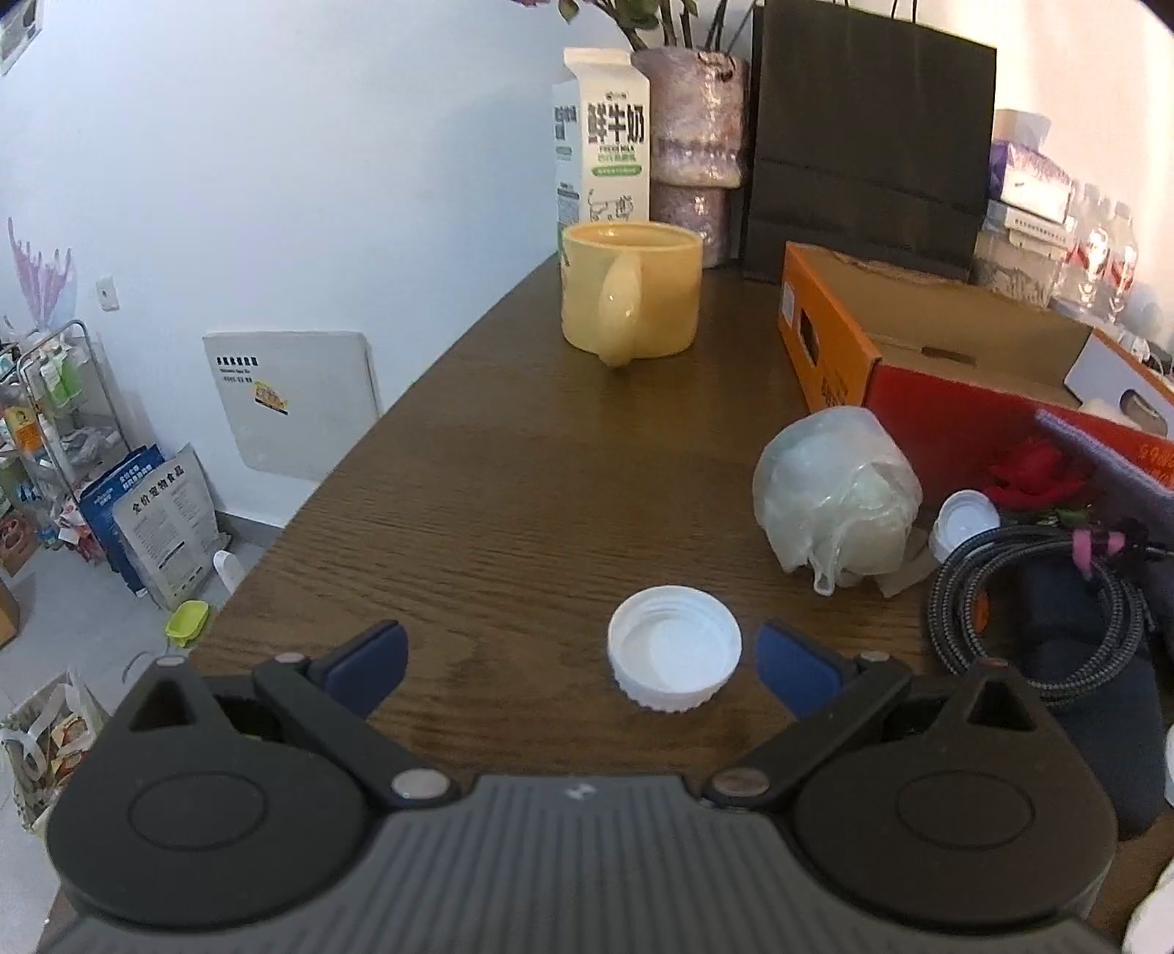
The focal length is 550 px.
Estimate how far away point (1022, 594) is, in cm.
16.7
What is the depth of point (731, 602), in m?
0.195
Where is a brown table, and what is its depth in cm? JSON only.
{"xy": [514, 456], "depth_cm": 26.9}
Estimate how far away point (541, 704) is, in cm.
16.3
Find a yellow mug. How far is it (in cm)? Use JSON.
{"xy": [629, 294], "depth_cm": 29.0}
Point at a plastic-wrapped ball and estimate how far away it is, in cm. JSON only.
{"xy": [837, 492], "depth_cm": 16.5}
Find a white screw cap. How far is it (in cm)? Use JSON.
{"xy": [673, 657], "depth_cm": 15.8}
